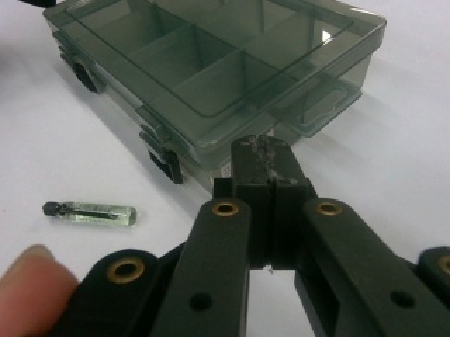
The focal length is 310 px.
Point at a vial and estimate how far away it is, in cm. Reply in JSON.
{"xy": [93, 212], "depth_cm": 16.0}
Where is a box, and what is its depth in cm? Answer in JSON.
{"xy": [220, 63], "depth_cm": 16.9}
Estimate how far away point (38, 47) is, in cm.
29.3
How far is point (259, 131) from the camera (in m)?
0.143
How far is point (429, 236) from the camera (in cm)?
14.0
